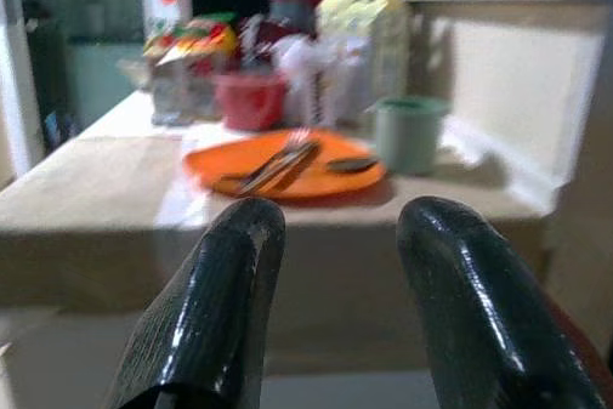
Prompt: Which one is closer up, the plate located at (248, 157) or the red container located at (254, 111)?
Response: It's the plate.

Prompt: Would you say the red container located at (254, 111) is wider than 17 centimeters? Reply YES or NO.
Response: NO.

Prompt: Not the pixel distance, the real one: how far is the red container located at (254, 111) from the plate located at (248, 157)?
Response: Somewhere around 6.4 inches.

